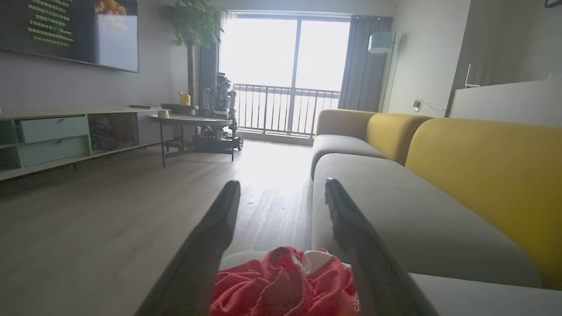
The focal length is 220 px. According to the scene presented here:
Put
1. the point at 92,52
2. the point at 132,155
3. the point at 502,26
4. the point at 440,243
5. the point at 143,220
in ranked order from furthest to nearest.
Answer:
the point at 132,155, the point at 92,52, the point at 502,26, the point at 143,220, the point at 440,243

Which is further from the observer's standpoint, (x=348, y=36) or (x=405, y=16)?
(x=348, y=36)

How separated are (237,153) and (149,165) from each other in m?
0.985

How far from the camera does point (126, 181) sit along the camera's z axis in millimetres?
1604

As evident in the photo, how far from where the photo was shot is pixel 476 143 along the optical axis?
0.839m

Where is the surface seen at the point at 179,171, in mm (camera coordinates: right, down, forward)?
(-886, 173, 1913)

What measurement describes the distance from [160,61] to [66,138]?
1.568m

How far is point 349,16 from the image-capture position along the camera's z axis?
3232 millimetres

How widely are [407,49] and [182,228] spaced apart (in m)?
2.817

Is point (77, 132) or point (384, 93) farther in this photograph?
point (384, 93)

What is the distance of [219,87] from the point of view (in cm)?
259.3

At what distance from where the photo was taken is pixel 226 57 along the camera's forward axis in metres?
3.616

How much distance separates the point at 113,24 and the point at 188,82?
1.224 metres

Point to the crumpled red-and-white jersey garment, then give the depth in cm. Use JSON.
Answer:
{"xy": [276, 285], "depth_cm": 26.1}

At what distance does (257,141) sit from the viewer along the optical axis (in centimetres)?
353.8

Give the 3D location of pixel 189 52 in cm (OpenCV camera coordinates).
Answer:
(-122.6, -138.0, 294.1)

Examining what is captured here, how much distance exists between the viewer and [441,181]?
101.9 centimetres

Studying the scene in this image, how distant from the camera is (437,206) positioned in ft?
2.397
